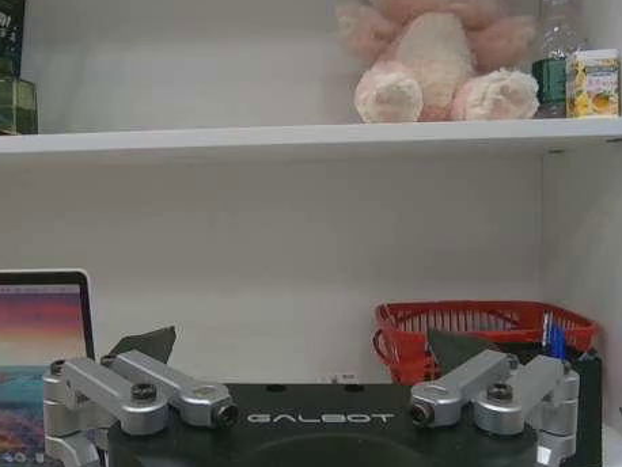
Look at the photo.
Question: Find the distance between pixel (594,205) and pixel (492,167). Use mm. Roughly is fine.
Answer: 163 millimetres

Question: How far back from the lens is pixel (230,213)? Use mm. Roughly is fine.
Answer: 779 millimetres

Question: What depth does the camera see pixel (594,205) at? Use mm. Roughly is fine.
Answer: 657 millimetres

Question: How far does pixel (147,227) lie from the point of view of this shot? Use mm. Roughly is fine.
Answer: 777 millimetres

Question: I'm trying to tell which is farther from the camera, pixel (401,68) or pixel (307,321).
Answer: Pixel (307,321)

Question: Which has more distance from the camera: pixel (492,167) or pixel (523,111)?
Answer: Pixel (492,167)

